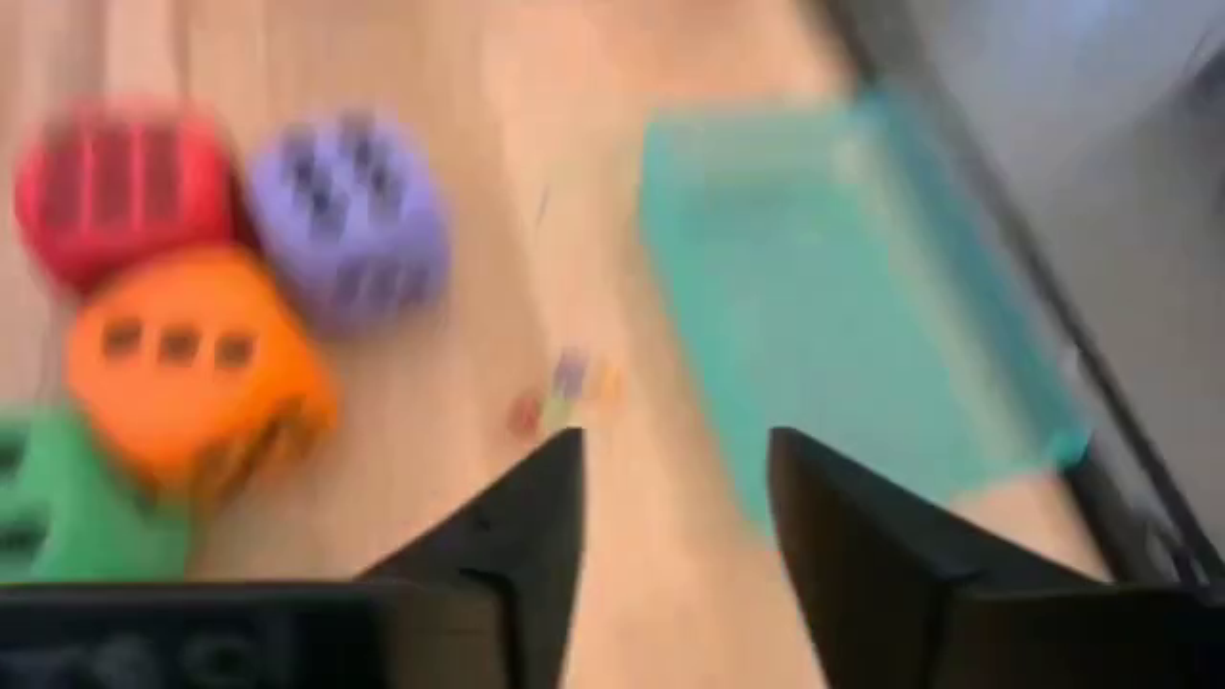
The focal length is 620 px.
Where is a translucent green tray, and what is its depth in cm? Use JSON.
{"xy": [848, 314], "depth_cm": 41.4}
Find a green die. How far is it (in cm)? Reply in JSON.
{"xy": [87, 533], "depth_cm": 22.2}
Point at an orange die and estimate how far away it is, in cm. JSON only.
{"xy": [198, 379], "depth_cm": 24.5}
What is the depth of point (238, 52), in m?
0.41
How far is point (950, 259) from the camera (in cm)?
40.6
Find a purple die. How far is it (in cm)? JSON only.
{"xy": [347, 203], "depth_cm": 28.9}
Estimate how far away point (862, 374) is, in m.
0.40
